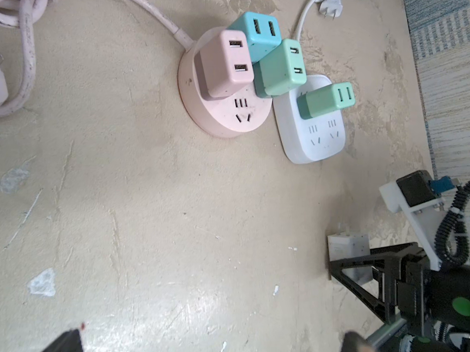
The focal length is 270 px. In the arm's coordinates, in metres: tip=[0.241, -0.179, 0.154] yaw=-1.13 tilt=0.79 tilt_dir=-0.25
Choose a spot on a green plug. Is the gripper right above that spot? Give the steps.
Green plug: pixel (321, 101)
Where the gripper would land: (107, 247)
Error right in the image: about 0.201 m
Error up in the image: about 0.130 m
Image right, in the arm's axes = (cos(yaw), sin(yaw)) = (cos(-1.13), sin(-1.13)) = (0.427, -0.904)
Image up, in the arm's axes = (-sin(yaw), cos(yaw)) = (0.904, 0.427)
Move = error right * image right + error up * image up = 0.201 * (0.427, -0.904) + 0.130 * (0.904, 0.427) = (0.203, -0.126) m
Goal = tip + move = (0.241, -0.179) + (0.203, -0.126) = (0.444, -0.305) m
Length of the move = sqrt(0.203^2 + (-0.126)^2) = 0.239 m
Lined up (within 0.02 m)? 0.239 >= 0.02, so no
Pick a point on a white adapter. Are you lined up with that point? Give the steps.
White adapter: pixel (313, 139)
Where the gripper would land: (107, 247)
Error right in the image: about 0.225 m
Error up in the image: about 0.099 m
Image right, in the arm's axes = (cos(yaw), sin(yaw)) = (cos(-1.13), sin(-1.13)) = (0.427, -0.904)
Image up, in the arm's axes = (-sin(yaw), cos(yaw)) = (0.904, 0.427)
Move = error right * image right + error up * image up = 0.225 * (0.427, -0.904) + 0.099 * (0.904, 0.427) = (0.186, -0.161) m
Goal = tip + move = (0.241, -0.179) + (0.186, -0.161) = (0.427, -0.340) m
Length of the move = sqrt(0.186^2 + (-0.161)^2) = 0.246 m
Lined up (within 0.02 m)? 0.246 >= 0.02, so no
